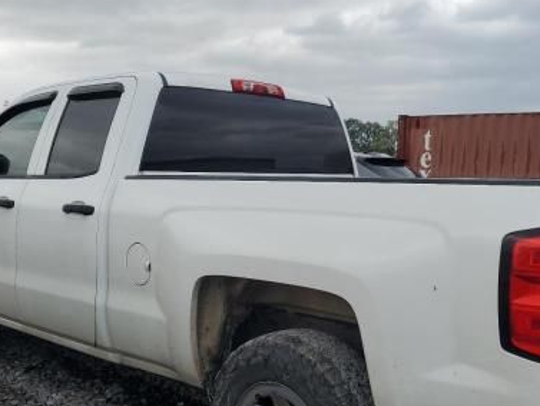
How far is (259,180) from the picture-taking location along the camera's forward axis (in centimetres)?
274

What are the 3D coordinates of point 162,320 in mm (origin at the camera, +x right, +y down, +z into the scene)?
(-454, 499, 3033)

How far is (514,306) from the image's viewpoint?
6.43 ft

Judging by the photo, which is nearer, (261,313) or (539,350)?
(539,350)

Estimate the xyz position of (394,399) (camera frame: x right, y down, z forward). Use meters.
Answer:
(0.40, 0.63, 2.22)

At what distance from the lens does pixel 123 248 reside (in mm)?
3210

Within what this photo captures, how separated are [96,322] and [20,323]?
920 mm

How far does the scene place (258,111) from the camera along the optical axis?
3.97 metres

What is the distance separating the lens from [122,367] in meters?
4.72

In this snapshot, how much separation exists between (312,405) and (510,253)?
0.87 meters

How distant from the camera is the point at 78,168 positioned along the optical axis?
374cm

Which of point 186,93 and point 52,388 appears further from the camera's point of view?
point 52,388

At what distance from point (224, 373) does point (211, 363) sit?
0.32 meters

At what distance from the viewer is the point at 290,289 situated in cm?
274

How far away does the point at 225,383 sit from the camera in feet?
8.87

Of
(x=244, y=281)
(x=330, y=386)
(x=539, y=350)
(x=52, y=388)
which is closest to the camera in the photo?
(x=539, y=350)

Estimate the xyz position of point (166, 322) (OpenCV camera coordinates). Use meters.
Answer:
(-0.43, 0.50, 3.02)

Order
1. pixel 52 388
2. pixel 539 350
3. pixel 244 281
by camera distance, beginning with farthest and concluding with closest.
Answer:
pixel 52 388, pixel 244 281, pixel 539 350

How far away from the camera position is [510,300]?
196cm

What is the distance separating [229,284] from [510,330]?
127 cm

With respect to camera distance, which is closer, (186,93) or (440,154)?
(186,93)

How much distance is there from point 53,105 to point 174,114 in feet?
3.00

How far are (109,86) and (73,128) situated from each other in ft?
1.17
